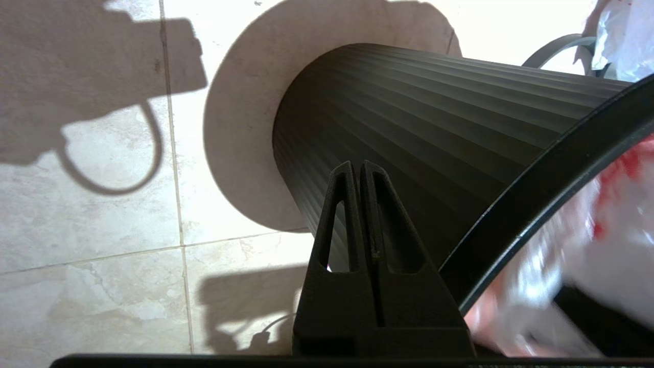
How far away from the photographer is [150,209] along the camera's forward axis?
0.335 metres

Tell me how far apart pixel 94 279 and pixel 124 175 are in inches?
4.96

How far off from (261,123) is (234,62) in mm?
64

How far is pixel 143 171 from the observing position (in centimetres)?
31.5

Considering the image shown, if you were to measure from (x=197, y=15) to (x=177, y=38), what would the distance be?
0.99 inches

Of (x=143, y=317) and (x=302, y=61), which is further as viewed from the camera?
(x=143, y=317)

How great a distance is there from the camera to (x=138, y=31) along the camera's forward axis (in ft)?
0.859

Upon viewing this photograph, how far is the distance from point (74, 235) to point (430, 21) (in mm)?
427

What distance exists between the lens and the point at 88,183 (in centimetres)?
29.9

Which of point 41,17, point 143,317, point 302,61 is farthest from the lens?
point 143,317

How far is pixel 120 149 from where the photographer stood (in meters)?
0.297

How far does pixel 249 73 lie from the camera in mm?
313

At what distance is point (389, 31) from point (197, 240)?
311 mm

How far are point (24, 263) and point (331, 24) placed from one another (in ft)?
1.213

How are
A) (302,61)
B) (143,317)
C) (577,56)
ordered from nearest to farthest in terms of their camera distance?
1. (302,61)
2. (143,317)
3. (577,56)

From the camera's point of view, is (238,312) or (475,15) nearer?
(475,15)

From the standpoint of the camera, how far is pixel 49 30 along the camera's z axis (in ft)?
0.787

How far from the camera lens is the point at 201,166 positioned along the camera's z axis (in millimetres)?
336

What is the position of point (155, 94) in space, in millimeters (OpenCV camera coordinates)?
(-151, -81, 288)

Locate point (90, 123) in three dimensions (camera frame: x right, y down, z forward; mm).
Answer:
(-200, -54, 278)

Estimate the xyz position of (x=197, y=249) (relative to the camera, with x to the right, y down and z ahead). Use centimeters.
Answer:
(-15.0, 7.1, 38.1)

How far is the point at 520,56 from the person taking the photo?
449mm

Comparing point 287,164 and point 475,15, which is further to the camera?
point 475,15
